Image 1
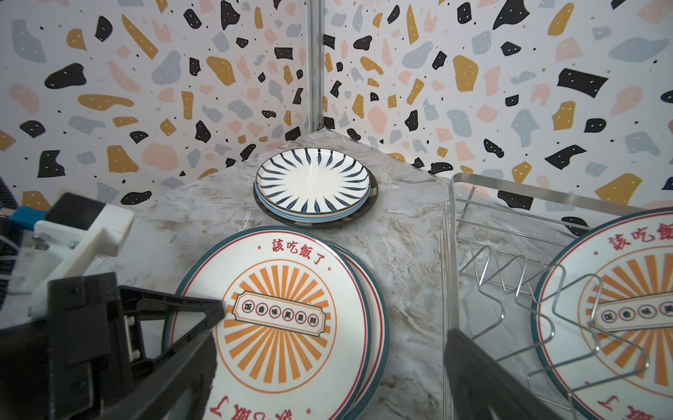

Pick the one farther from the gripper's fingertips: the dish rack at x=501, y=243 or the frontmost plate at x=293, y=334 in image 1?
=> The dish rack
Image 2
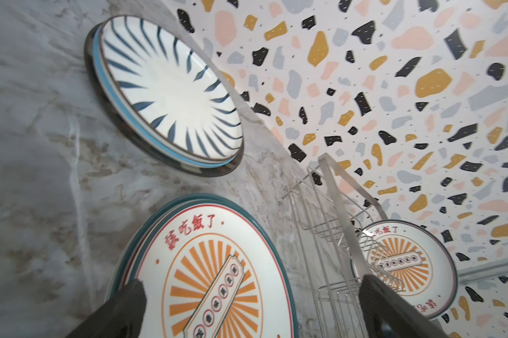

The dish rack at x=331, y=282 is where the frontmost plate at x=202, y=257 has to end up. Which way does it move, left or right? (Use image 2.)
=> Right
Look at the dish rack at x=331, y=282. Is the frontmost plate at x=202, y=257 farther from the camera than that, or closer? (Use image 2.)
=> Closer
